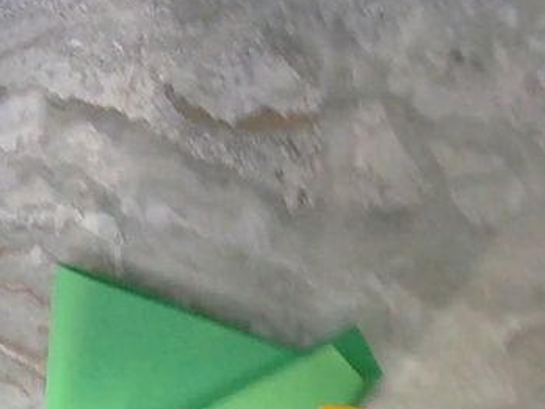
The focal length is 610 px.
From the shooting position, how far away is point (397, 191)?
11.3 centimetres

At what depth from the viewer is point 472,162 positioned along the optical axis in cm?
10.6

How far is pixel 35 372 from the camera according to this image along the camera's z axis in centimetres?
17.1

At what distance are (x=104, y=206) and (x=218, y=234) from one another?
36 millimetres

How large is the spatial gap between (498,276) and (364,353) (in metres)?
0.030

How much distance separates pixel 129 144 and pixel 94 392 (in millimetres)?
63

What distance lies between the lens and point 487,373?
10.7cm

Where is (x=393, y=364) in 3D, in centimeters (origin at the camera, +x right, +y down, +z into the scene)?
(2.3, 3.0, 11.6)

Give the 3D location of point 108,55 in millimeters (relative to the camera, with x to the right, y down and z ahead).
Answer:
(-40, -36, 148)

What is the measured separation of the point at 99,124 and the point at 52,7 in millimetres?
35

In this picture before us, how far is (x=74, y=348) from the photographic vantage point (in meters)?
0.156

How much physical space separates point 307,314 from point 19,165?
9.5 cm

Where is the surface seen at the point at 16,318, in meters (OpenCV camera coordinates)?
(-0.074, 0.033, 0.174)

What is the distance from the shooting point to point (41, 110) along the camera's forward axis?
0.533 feet

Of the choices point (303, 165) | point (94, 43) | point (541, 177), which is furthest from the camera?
point (94, 43)

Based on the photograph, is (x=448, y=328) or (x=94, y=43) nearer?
(x=448, y=328)

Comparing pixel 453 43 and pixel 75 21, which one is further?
pixel 75 21

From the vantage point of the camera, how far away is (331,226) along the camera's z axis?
0.121m

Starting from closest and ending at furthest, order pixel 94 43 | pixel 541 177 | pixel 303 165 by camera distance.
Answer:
1. pixel 541 177
2. pixel 303 165
3. pixel 94 43

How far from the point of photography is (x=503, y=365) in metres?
0.105

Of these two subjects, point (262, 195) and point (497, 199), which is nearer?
point (497, 199)

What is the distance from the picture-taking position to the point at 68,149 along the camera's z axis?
15.8 cm
